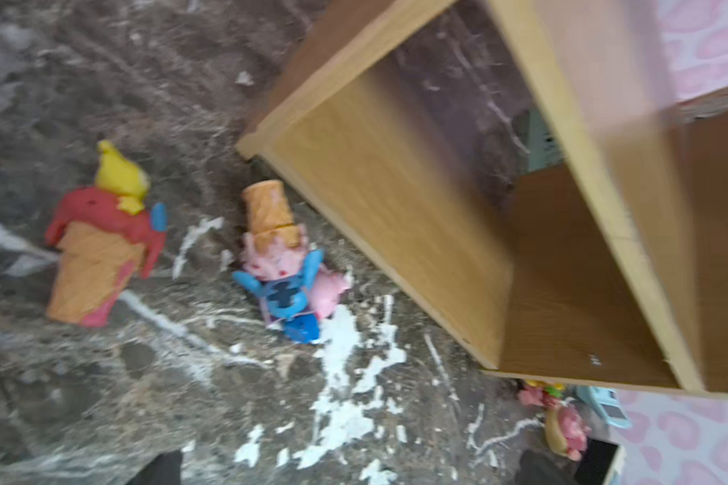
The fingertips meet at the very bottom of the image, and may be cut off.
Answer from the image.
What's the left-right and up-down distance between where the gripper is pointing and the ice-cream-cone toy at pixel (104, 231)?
103 millimeters left / 31 millimeters up
